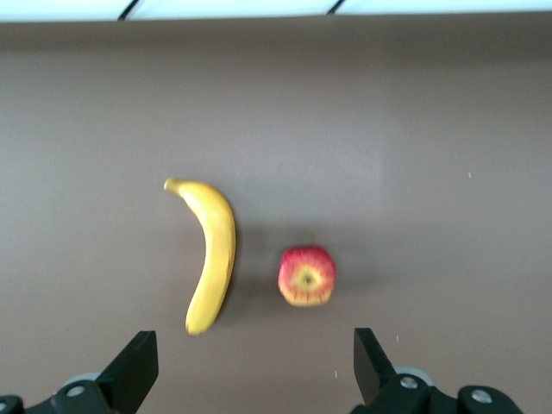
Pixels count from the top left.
sideways move needed to align with the banana @ column 214, row 255? Roughly is fine.
left: 64 mm
What is the projected distance from the fingertips to the banana @ column 214, row 255 along the approach direction? Roughly is fine.
218 mm
